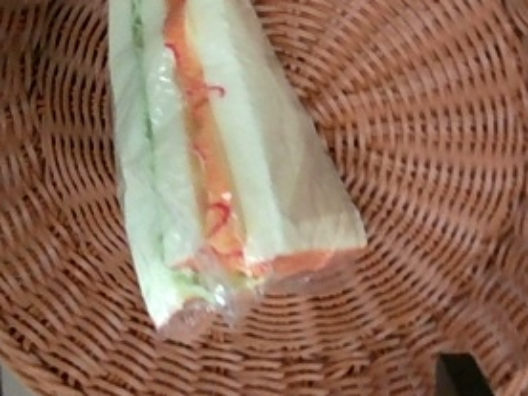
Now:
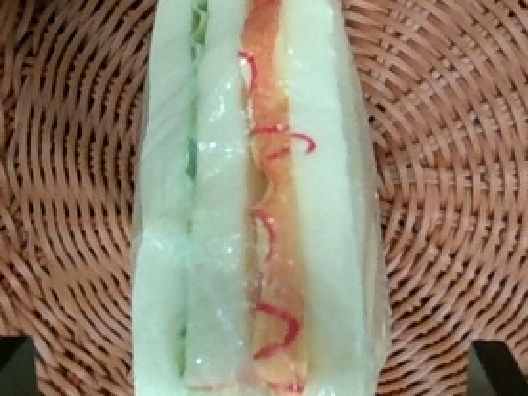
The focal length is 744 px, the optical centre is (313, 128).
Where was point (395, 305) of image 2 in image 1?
[364, 208]
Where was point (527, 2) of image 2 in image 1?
out of view
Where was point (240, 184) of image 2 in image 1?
[181, 132]
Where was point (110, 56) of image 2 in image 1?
[95, 81]
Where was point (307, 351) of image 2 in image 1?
[240, 224]
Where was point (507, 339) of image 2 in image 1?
[460, 211]
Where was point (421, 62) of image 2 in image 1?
[322, 15]
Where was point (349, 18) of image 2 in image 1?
out of view
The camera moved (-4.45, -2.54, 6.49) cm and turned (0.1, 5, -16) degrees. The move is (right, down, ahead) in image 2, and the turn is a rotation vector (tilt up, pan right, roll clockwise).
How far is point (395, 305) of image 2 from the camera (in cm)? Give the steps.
Same point in image 1: (364, 208)
Lens distortion: small
With the camera's turn undone = (364, 208) rotated by (-0.1, -5, 16) degrees = (276, 211)
Shift in x = 276 - 395 = -119 px
Pixels from centre = 276 - 313 = -37 px
Depth = (focal length * move right - pixels from centre * move ahead) / shift = (744 * (-4.45) - (-37) * 6.49) / (-119) = (-3310.8 - (-240.13)) / (-119) = -3070.67 / (-119) = 25.8 cm
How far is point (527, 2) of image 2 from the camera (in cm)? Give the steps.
Same point in image 1: out of view, so can't triangulate
Depth by eye: about 23.2 cm
